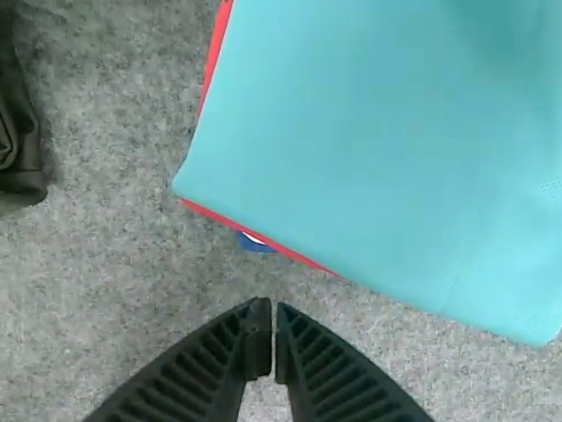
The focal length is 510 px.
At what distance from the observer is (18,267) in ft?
0.814

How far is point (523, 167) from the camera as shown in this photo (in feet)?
0.516

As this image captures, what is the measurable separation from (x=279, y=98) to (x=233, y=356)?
9.0 cm

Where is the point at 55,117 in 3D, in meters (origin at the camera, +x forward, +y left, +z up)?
(0.233, 0.099, 0.041)

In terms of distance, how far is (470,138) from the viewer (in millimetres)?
160

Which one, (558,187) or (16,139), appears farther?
(16,139)

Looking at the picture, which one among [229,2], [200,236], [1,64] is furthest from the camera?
[200,236]

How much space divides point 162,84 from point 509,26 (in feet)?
0.472

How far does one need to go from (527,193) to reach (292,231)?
0.252 ft

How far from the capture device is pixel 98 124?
0.769ft

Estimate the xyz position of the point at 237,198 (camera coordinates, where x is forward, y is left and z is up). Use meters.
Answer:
(0.179, 0.015, 0.004)

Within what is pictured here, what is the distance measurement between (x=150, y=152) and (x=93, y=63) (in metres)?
0.044

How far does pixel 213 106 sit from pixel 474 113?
0.277ft

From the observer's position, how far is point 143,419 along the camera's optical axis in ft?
0.296

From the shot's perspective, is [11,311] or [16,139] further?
[11,311]

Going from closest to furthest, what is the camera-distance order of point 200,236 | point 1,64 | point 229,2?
point 229,2, point 1,64, point 200,236

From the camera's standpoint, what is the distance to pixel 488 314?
0.562 ft

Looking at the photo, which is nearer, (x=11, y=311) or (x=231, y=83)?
(x=231, y=83)

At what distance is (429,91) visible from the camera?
160mm

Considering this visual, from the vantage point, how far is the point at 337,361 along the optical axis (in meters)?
0.108

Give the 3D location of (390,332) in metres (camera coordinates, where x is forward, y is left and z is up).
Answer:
(0.265, -0.058, -0.064)

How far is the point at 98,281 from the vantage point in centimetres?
25.1

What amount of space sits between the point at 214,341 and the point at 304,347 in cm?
2.1
